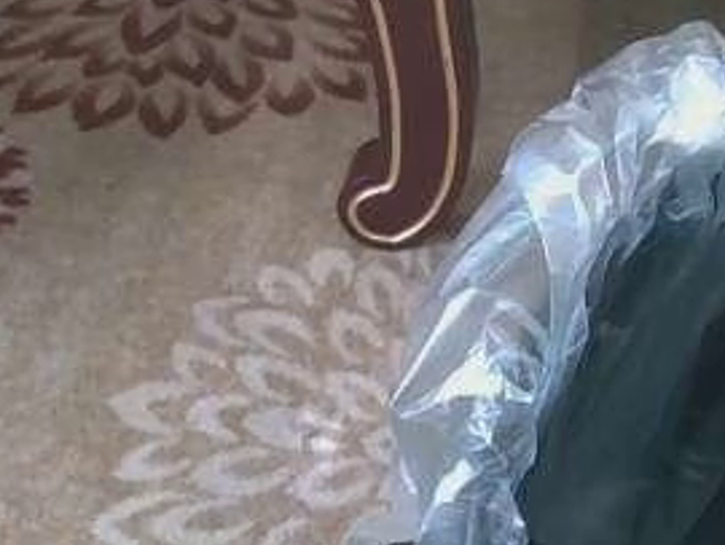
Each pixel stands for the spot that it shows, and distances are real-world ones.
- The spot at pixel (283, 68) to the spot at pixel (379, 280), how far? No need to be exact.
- 12 inches.
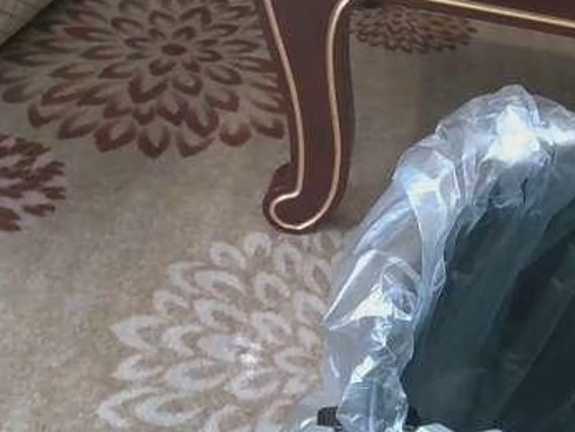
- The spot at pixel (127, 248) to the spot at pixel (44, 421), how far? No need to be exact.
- 9 inches.
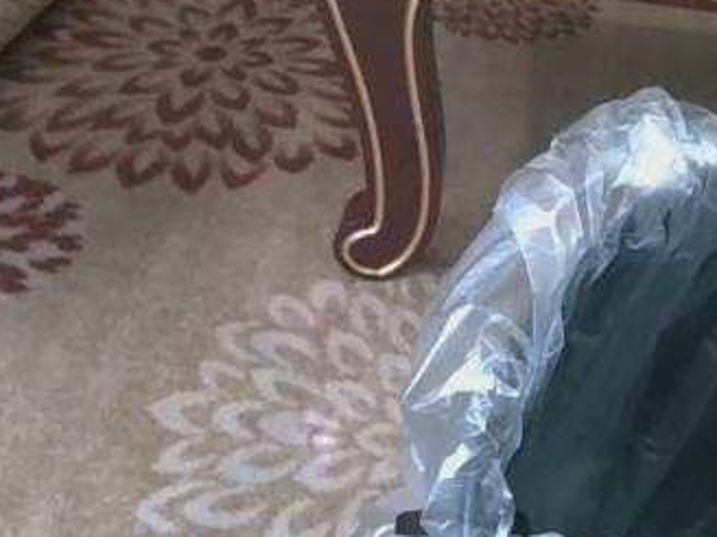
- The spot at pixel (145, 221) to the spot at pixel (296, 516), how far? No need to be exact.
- 15 inches.
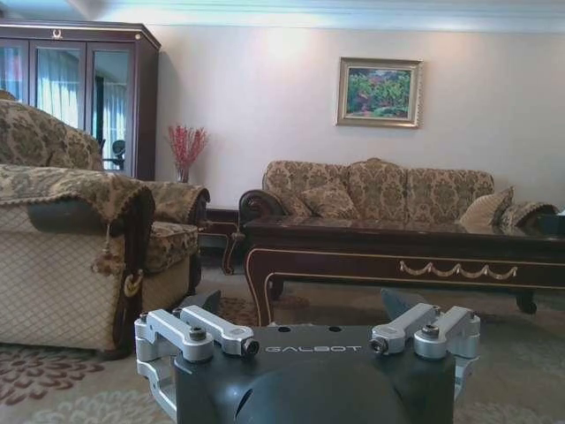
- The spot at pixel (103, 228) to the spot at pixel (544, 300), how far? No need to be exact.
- 105 inches.
